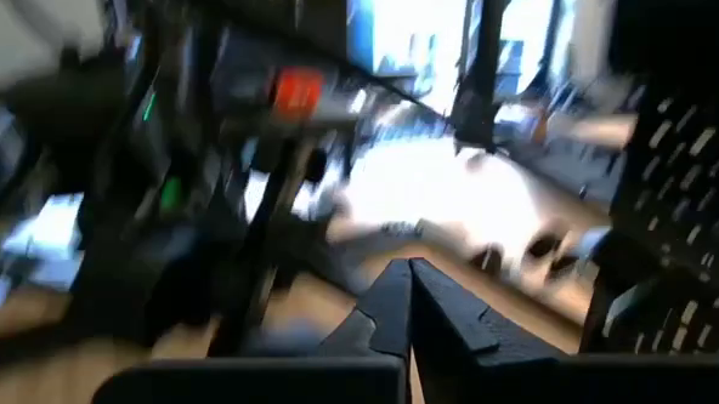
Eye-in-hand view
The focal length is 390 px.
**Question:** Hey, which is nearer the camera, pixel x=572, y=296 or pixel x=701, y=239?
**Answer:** Pixel x=701, y=239

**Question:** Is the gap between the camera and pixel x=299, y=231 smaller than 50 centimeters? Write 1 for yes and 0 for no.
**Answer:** 1

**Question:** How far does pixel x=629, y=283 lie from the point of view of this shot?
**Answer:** About 31.6 centimeters

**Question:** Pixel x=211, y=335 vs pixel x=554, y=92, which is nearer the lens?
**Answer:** Pixel x=211, y=335

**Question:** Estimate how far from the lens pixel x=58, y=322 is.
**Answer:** About 54.0 centimeters

